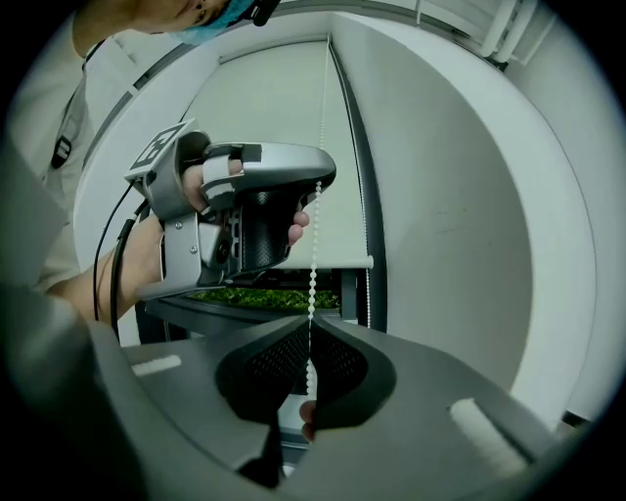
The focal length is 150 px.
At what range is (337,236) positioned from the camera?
0.27 m

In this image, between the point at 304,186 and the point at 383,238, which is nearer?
the point at 304,186

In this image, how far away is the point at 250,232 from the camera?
12.9 centimetres

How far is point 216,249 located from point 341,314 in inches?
10.52

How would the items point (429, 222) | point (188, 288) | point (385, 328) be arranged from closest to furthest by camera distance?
point (188, 288) → point (429, 222) → point (385, 328)

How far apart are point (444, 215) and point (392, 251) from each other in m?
0.13

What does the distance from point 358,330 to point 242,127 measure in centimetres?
50.4

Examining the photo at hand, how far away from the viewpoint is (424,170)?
12.8cm

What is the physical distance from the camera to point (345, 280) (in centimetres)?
29.4

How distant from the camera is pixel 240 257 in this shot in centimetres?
12.6

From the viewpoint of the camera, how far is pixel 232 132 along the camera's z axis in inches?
12.60

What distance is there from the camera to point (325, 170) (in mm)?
106

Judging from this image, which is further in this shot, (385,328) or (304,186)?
(385,328)

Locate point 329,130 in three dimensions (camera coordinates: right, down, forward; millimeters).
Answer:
(38, -281, 301)

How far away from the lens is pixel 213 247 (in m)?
0.09

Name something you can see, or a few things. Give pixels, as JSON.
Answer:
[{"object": "chain", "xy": [313, 275]}]

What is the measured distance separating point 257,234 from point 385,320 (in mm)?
260

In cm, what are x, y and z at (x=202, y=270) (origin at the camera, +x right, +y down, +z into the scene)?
(-7.2, 1.5, 8.3)
